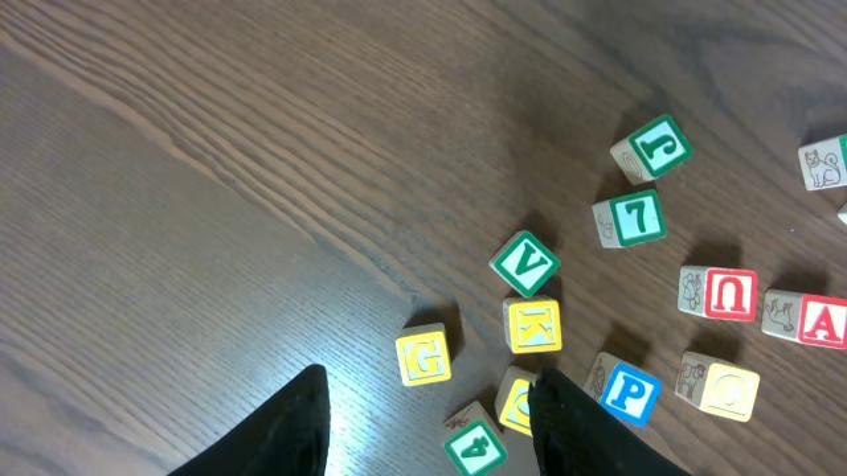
**Question:** From the camera's view, does putting your hand on the left side of the yellow-topped end cube @ (731, 389) and pushing move the yellow-topped end cube @ (731, 389) toward the yellow cube @ (421, 341)?
**Answer:** No

**Question:** A box must be placed so both the yellow cube @ (421, 341) and the yellow-topped end cube @ (731, 389) are to its left in the image. Which one should it sit just beside, the yellow-topped end cube @ (731, 389) or the yellow cube @ (421, 341)?
**Answer:** The yellow-topped end cube

